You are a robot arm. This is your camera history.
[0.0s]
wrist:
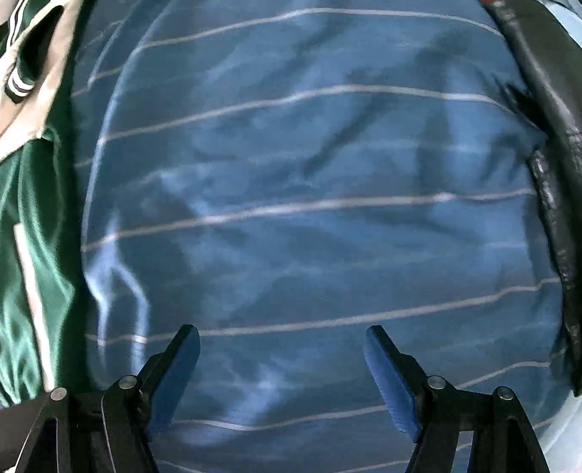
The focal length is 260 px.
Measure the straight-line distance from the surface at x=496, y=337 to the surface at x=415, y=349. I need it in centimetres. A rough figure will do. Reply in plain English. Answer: I'd say 8 cm.
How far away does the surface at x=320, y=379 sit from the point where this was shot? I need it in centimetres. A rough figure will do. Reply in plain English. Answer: I'd say 17 cm.
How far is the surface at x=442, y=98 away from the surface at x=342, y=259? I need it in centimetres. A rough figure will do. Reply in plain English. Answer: Close to 15 cm.
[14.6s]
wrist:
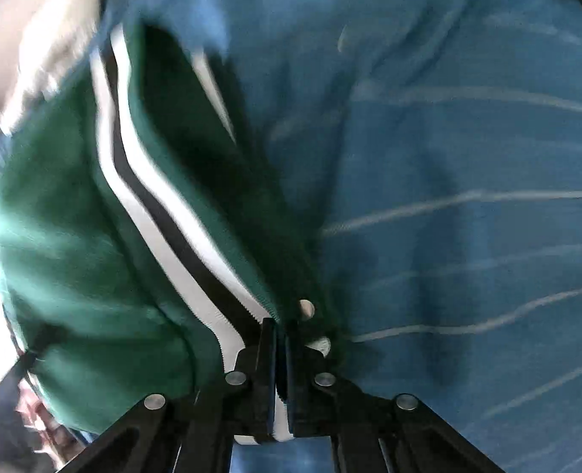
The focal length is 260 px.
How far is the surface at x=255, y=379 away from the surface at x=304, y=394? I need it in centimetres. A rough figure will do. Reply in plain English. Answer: Just about 2 cm.
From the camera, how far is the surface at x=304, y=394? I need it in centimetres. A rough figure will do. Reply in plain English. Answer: It's 7 cm away.
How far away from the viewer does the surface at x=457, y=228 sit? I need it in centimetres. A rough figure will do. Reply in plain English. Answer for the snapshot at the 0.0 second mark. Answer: The surface at x=457, y=228 sits about 16 cm away.
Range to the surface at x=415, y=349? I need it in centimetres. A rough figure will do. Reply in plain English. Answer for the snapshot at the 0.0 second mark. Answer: 17 cm, roughly.
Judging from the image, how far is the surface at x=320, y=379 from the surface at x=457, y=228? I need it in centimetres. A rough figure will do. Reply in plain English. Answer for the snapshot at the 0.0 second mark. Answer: The distance is about 15 cm.
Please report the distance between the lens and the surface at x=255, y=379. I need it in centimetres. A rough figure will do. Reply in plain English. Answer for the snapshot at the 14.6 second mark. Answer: Close to 8 cm.
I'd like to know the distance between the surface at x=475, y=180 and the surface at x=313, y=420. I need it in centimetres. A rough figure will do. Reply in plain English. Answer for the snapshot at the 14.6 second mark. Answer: ~15 cm
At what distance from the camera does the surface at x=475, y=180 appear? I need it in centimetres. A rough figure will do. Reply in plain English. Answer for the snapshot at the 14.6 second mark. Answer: It's about 12 cm away.
